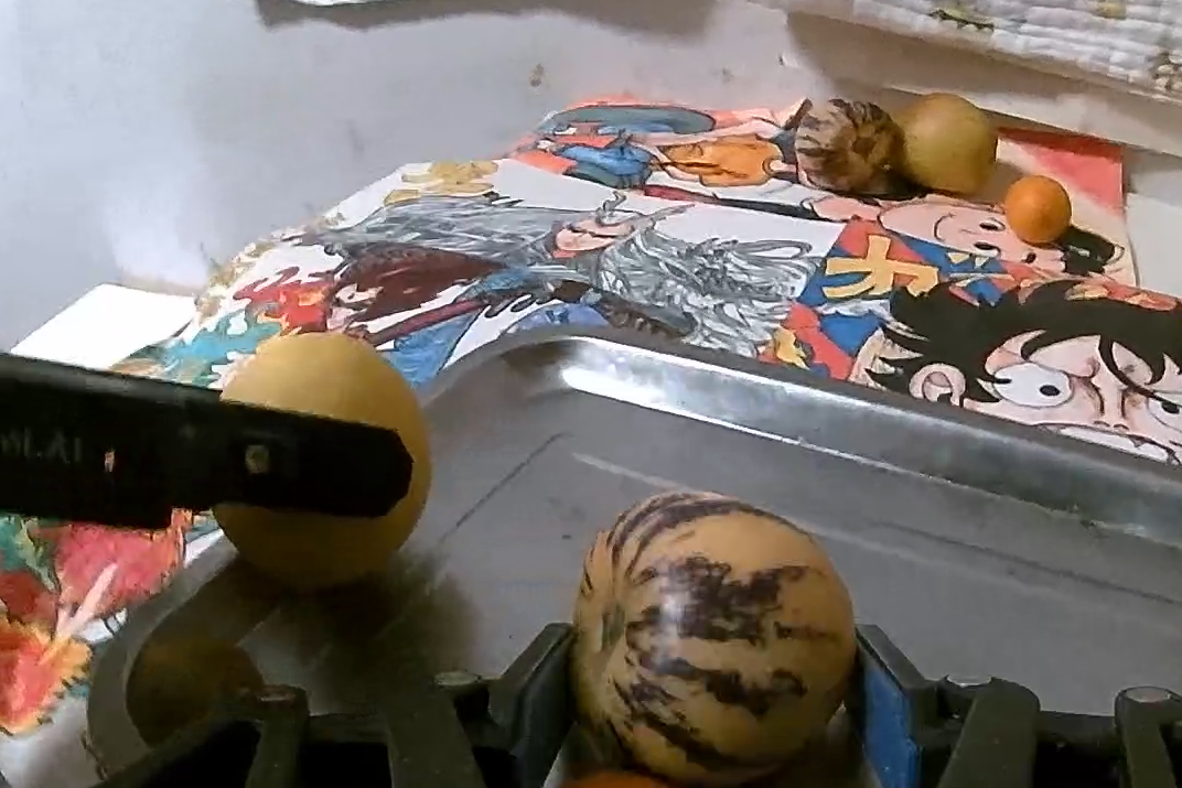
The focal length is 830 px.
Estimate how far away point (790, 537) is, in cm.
12.5
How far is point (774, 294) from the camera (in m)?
0.322
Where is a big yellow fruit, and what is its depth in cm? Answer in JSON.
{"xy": [332, 376], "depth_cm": 16.8}
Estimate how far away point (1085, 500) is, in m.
0.213
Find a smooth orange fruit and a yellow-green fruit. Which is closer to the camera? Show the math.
Smooth orange fruit: at (1037, 206), depth: about 35.9 cm
Yellow-green fruit: at (712, 659), depth: about 11.0 cm
Depths: 11.0 < 35.9
Closer: yellow-green fruit
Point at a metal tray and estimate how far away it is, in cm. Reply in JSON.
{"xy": [1067, 570], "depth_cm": 19.8}
